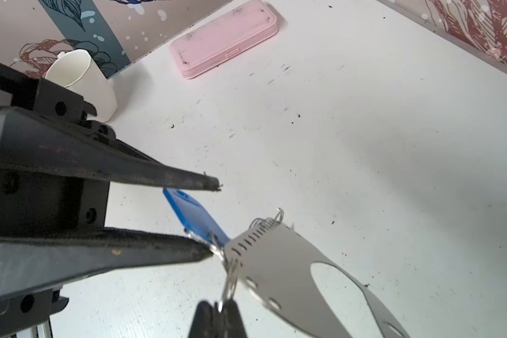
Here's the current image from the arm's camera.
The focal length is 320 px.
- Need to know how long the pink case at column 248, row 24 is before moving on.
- 20.4 centimetres
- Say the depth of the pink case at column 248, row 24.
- 60.9 centimetres
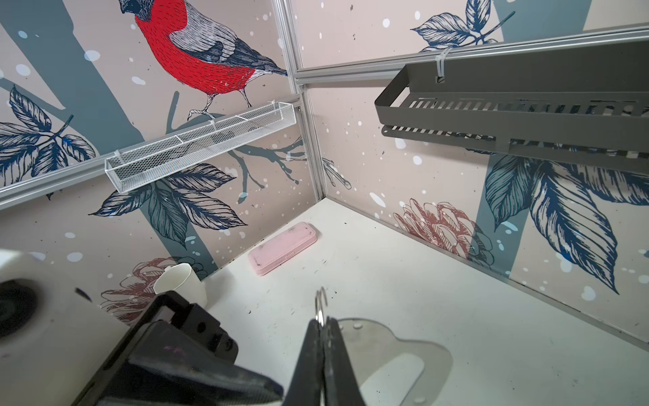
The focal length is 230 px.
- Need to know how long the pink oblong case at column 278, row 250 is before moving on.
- 20.2 centimetres
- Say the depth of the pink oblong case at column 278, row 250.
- 67.1 centimetres
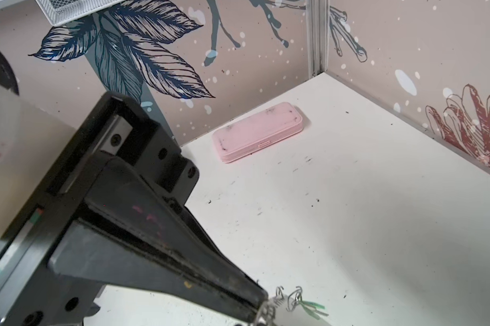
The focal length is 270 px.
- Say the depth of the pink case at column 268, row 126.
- 61.2 centimetres
